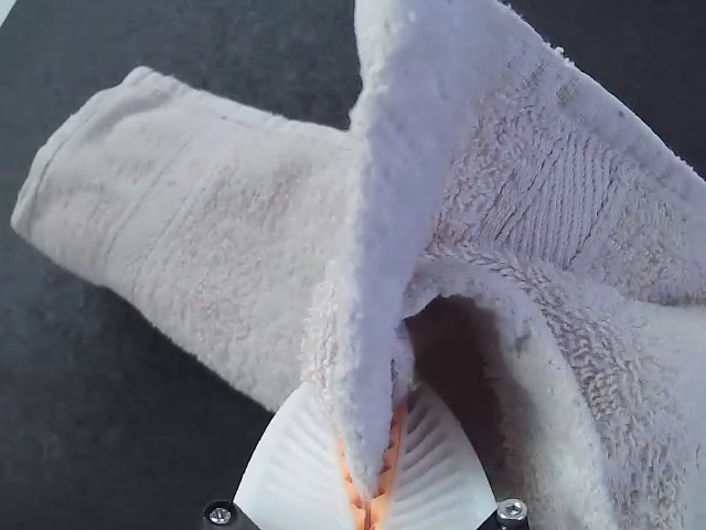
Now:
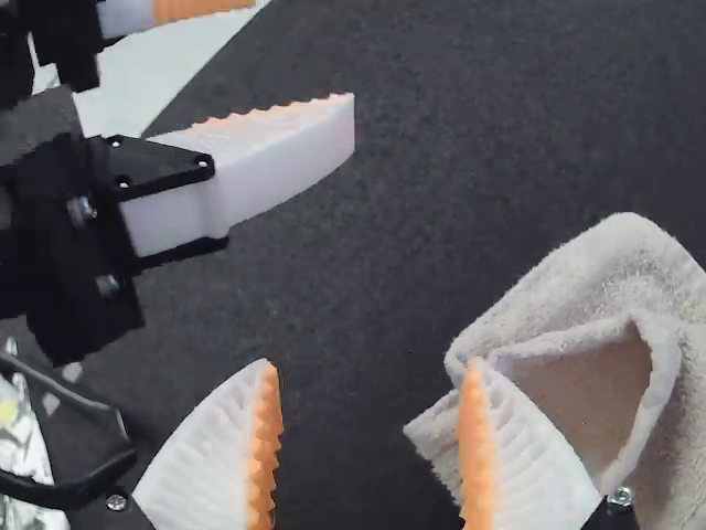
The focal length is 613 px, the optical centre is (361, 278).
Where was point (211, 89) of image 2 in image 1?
out of view
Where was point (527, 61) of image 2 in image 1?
out of view
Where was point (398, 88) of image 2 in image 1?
[59, 38]
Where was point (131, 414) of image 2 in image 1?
out of view
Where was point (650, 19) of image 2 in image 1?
out of view
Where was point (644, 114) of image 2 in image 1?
out of view
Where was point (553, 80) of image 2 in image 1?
out of view
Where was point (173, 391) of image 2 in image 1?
out of view
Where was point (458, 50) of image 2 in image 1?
out of view
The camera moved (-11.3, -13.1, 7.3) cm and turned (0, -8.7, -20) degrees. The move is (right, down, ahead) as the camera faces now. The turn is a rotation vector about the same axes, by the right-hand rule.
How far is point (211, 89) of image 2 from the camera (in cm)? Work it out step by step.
Same point in image 1: out of view, so can't triangulate
Estimated depth ~ 37.7 cm
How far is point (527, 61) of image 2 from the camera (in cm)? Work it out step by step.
Same point in image 1: out of view, so can't triangulate
Estimated depth ~ 28.3 cm
